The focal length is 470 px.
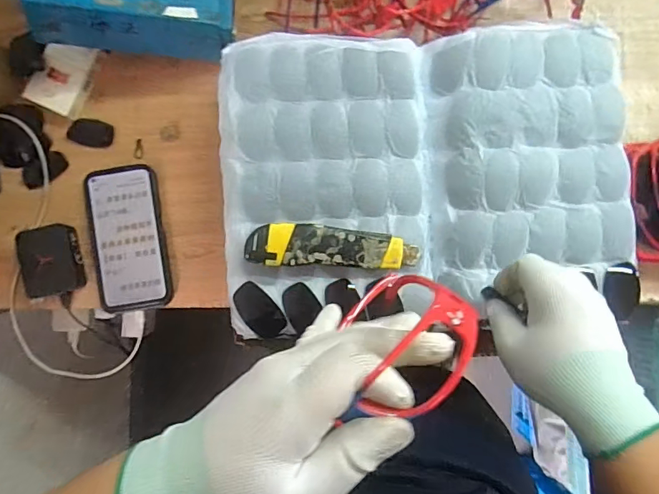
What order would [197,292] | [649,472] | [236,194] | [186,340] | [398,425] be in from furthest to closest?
[186,340], [197,292], [236,194], [649,472], [398,425]

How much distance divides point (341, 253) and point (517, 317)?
157 mm

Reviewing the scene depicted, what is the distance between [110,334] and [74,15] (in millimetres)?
394

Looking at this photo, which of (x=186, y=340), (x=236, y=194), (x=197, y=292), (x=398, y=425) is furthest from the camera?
(x=186, y=340)

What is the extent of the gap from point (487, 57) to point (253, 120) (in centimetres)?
23.1

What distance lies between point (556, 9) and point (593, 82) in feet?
0.47

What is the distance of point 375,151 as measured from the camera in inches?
17.63

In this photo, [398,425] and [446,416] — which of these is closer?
[398,425]

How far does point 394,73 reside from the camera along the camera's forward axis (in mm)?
449

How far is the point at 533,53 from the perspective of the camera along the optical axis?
1.463ft

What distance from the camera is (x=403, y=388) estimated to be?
219 millimetres

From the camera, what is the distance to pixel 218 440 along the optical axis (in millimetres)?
217

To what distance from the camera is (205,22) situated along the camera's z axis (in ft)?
1.52

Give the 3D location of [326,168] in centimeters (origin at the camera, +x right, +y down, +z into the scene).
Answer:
(-0.3, -7.6, 44.5)

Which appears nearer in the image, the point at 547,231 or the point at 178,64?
the point at 547,231

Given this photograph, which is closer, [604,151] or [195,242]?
[604,151]

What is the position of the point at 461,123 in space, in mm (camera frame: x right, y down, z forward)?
(127, -119, 447)

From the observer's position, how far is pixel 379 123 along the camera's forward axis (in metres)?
0.45

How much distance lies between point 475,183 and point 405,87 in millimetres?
114

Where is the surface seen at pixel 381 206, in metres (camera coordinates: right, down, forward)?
(0.050, -0.039, 0.450)

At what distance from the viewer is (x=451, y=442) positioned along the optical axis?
1.765ft

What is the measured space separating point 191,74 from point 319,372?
474 millimetres

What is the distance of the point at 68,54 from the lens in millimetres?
542
